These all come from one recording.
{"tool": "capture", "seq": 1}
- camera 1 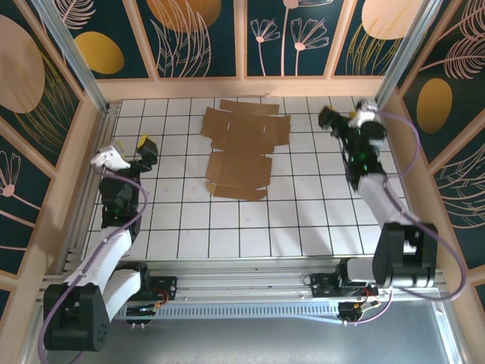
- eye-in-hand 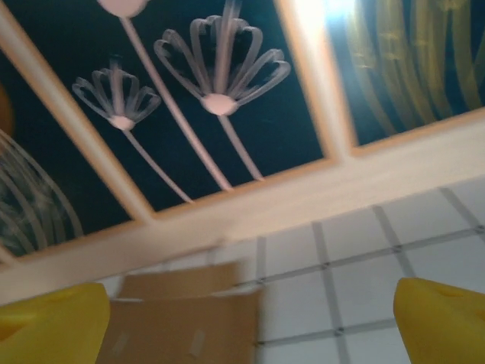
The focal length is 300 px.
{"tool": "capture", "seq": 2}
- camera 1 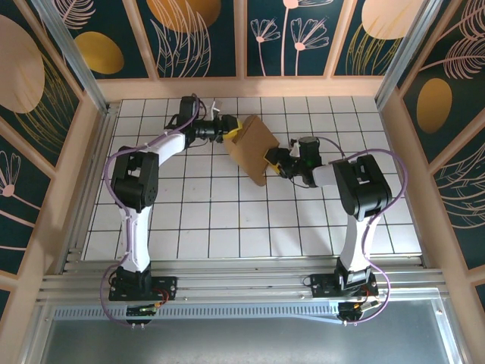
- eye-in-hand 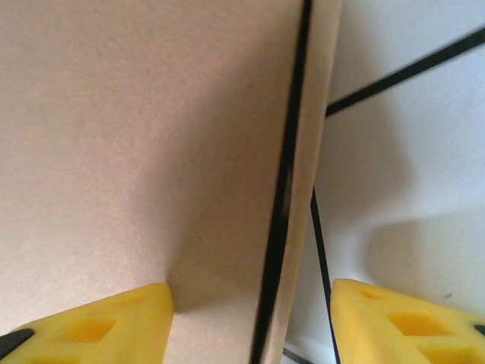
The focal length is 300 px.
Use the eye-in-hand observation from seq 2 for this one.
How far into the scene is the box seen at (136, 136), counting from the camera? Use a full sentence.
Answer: The estimated depth of the box seen at (136, 136) from the camera is 8.7 centimeters.
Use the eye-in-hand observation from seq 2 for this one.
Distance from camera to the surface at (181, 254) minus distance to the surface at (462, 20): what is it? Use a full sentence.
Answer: Relative to the surface at (462, 20), the surface at (181, 254) is further back by 2.3 centimeters.
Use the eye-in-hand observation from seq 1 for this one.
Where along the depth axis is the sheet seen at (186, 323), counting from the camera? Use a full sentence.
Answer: The distance from the camera to the sheet seen at (186, 323) is 44.7 centimeters.
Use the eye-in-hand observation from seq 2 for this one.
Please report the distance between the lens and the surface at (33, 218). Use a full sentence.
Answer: The camera depth at the surface at (33, 218) is 9.6 centimeters.
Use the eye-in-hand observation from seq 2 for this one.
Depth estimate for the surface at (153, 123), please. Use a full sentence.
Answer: From where the picture was taken, the surface at (153, 123) is about 8.6 centimeters away.
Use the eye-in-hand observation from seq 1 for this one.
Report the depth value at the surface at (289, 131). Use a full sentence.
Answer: Seen from the camera, the surface at (289, 131) lies at a depth of 43.0 centimeters.
